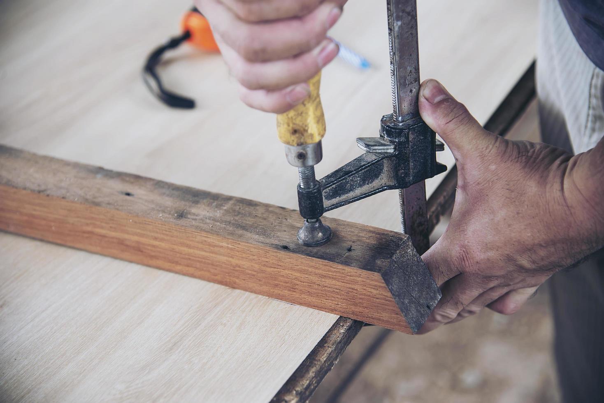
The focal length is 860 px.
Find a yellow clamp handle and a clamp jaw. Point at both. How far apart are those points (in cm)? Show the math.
Yellow clamp handle: pixel (303, 119), depth ~ 61.4 cm
Clamp jaw: pixel (377, 167), depth ~ 67.2 cm
Gap across the image ~ 6.7 cm
Depth gap = 67.2 - 61.4 = 5.8 cm
Distance = sqrt(gap across the image**2 + depth gap**2) = sqrt(6.7**2 + 5.8**2) = 8.9 cm
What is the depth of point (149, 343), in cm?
68.3
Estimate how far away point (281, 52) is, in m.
0.57
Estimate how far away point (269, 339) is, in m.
0.67
